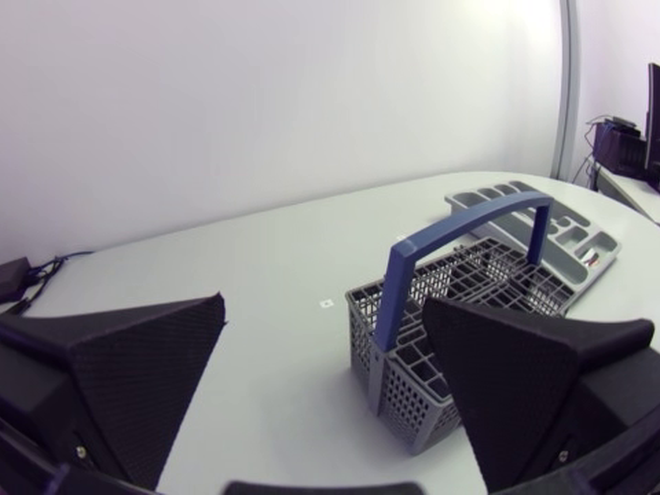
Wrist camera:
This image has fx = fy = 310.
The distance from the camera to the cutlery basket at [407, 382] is 22.0 cm.
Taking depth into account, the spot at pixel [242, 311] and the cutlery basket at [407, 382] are 30.3 cm apart.
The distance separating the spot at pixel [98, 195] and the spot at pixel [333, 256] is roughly 56.3 cm.
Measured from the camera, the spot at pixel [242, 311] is 45.4 cm away.
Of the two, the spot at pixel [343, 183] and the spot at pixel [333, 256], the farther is the spot at pixel [343, 183].
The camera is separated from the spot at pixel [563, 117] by 78.8 cm.
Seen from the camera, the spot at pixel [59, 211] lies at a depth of 54.2 cm.
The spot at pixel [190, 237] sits 66.2 cm from the camera.
